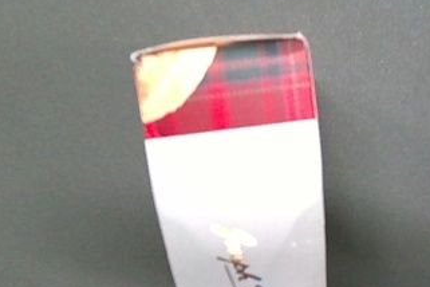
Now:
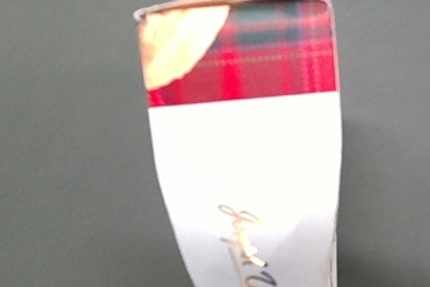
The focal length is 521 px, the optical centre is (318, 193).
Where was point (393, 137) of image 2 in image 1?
out of view
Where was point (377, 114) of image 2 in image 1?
out of view
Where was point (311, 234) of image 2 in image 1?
moved
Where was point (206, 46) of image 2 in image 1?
moved
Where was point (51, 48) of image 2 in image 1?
out of view
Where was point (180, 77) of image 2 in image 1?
moved
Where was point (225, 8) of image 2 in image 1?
moved
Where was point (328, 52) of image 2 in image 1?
moved
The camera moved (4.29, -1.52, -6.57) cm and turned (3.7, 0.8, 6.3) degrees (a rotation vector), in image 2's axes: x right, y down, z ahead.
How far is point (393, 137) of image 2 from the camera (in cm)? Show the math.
Match in image 1: out of view, so can't triangulate
Depth by eye: about 26.3 cm
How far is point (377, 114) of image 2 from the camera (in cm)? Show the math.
Match in image 1: out of view, so can't triangulate
Depth by eye: about 26.2 cm
